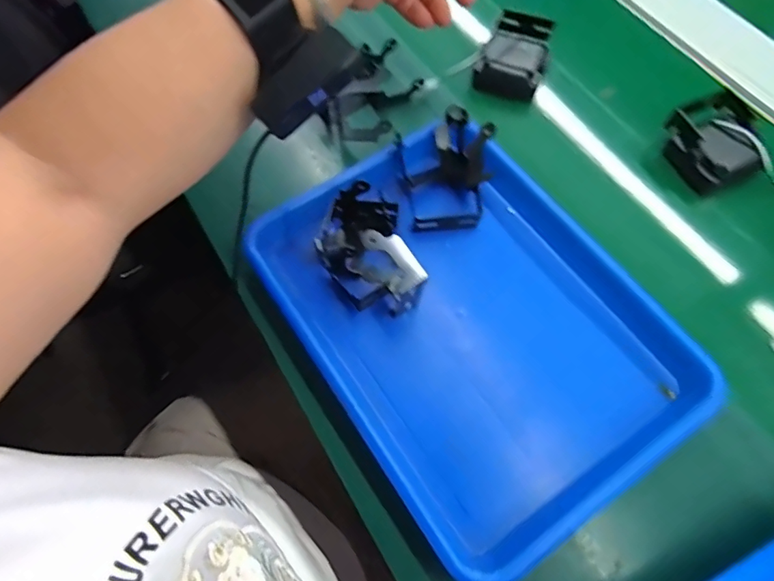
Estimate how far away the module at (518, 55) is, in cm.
51.8
